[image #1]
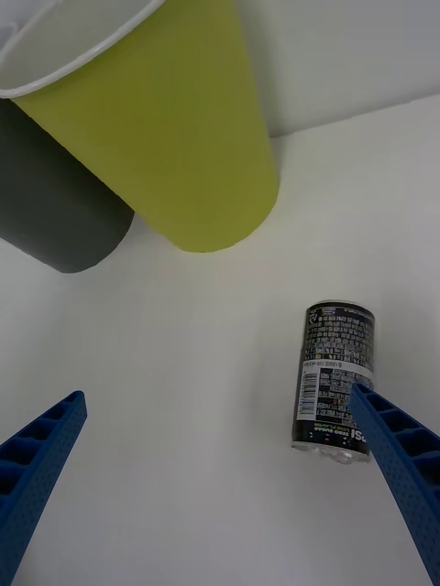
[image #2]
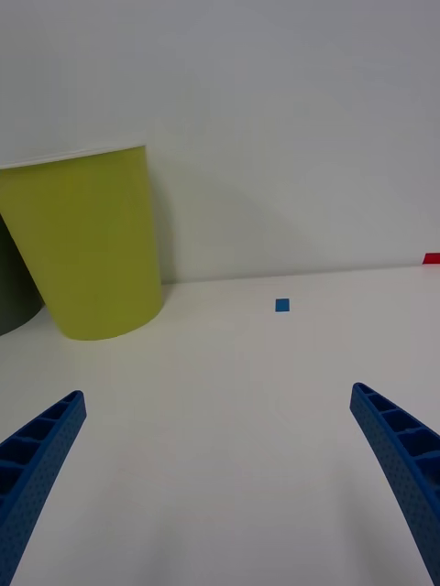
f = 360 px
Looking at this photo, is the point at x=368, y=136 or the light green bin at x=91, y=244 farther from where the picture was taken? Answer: the point at x=368, y=136
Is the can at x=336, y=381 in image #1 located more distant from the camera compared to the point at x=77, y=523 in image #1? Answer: no
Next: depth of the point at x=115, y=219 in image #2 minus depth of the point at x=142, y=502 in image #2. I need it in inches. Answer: approx. 6.3in
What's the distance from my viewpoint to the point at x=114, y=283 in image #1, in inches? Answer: approx. 18.1in
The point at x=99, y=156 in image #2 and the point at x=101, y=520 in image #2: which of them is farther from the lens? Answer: the point at x=99, y=156 in image #2
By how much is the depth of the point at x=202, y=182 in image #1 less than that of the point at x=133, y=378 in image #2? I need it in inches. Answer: 3.0in
